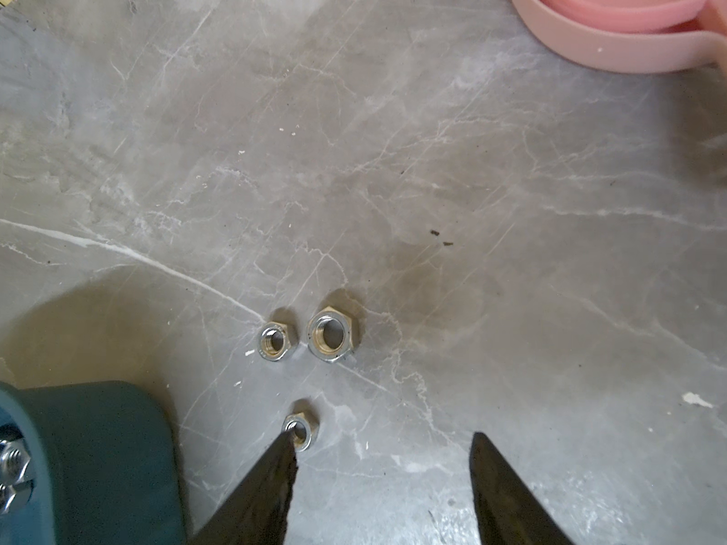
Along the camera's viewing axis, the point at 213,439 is 17.8 cm out.
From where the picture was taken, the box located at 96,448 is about 14.4 cm away.
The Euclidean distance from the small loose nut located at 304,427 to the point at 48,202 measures 25.4 cm.
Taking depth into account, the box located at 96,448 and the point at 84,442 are 0.6 cm apart.
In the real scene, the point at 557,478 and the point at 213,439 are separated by 17.7 cm, point to point.
